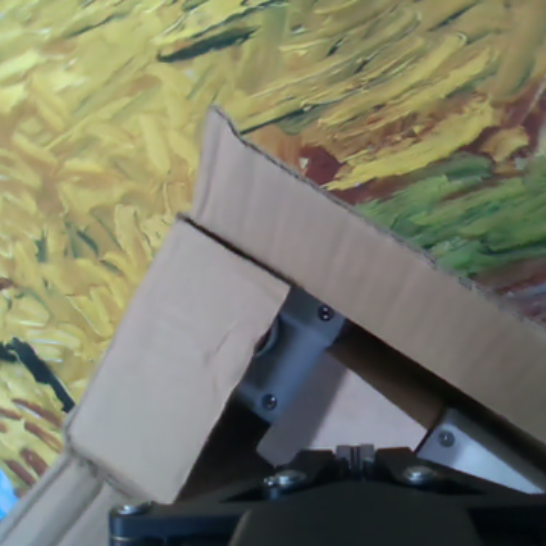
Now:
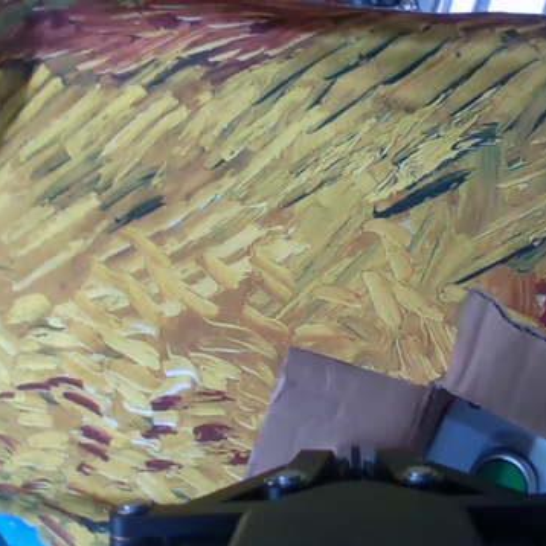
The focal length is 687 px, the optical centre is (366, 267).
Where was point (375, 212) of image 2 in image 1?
[159, 56]
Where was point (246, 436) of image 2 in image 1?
[1, 264]
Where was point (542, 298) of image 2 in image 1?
[304, 161]
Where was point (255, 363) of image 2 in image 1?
[19, 192]
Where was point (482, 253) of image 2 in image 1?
[257, 112]
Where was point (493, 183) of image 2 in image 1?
[275, 45]
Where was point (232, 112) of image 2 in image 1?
out of view
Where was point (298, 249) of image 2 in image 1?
[77, 81]
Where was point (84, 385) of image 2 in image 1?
out of view
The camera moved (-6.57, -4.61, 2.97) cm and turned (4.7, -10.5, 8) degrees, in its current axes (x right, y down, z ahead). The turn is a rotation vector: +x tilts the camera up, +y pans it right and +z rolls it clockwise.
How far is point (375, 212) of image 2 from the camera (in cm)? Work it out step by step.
Same point in image 1: (159, 56)
Lens distortion: small
With the camera's turn undone = (159, 56) rotated by (-4.7, 10.5, -8) degrees = (271, 144)
Shift in x = 271 - 375 = -104 px
Pixels from centre = 271 - 366 = -95 px
Depth = (focal length * move right - pixels from centre * move ahead) / shift = (687 * (-6.57) - (-95) * 2.97) / (-104) = (-4513.59 - (-282.15)) / (-104) = -4231.44 / (-104) = 40.7 cm
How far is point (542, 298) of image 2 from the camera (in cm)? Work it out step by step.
Same point in image 1: (304, 161)
Lens distortion: small
With the camera's turn undone = (304, 161) rotated by (-4.7, 10.5, -8) degrees = (420, 219)
Shift in x = 420 - 542 = -122 px
Pixels from centre = 420 - 366 = 54 px
Depth = (focal length * move right - pixels from centre * move ahead) / shift = (687 * (-6.57) - 54 * 2.97) / (-122) = (-4513.59 - 160.38) / (-122) = -4673.97 / (-122) = 38.3 cm
